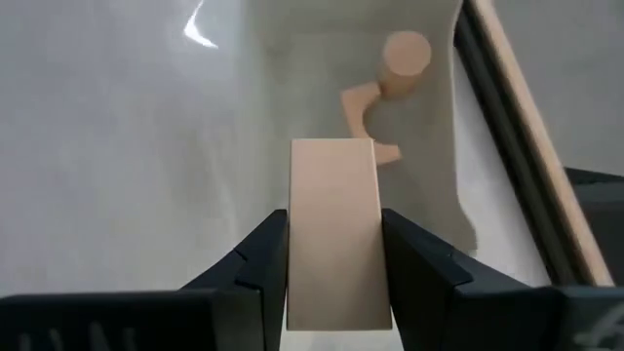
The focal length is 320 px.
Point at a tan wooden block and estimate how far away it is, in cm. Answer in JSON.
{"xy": [338, 301], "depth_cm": 9.1}
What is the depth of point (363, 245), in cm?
9.7
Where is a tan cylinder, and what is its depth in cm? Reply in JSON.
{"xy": [406, 48], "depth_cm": 21.1}
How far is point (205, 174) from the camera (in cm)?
27.8
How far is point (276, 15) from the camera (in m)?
0.242
